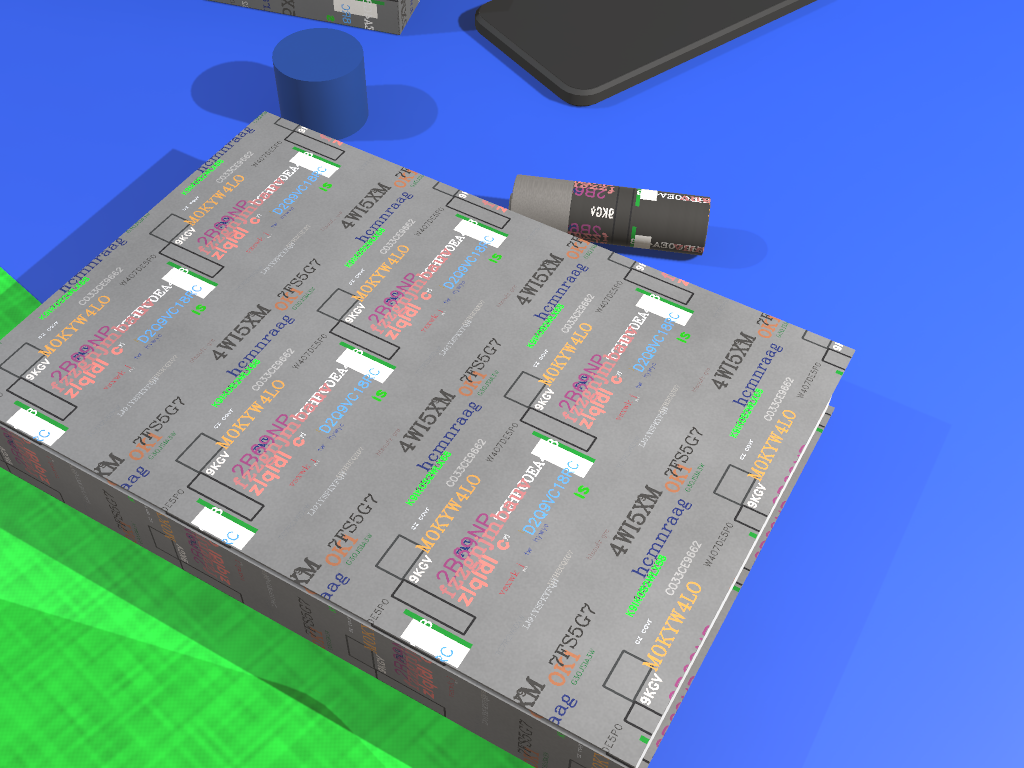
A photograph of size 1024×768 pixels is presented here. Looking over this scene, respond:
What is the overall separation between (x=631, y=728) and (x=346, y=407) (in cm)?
12.4

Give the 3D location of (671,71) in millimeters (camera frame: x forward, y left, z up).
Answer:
(514, -67, 132)

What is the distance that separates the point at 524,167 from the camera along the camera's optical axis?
1.550 feet

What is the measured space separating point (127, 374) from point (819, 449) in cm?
21.4

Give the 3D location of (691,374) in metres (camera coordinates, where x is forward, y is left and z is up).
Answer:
(0.366, -0.054, 0.003)

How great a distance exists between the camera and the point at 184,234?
1.313 feet

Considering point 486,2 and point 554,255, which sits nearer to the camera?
point 554,255

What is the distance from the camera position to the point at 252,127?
0.436 m

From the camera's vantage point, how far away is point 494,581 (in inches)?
12.55

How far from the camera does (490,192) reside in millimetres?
463

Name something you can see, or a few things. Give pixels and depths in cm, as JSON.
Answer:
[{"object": "battery", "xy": [615, 213], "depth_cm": 43.0}]

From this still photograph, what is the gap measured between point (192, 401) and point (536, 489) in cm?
10.4

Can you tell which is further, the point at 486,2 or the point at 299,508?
the point at 486,2

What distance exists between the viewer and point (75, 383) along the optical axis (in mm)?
359

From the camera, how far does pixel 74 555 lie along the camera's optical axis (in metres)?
0.355

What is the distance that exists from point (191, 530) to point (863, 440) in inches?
8.23

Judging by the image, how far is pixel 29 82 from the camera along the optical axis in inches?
19.69

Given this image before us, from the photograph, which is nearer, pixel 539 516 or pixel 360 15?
pixel 539 516
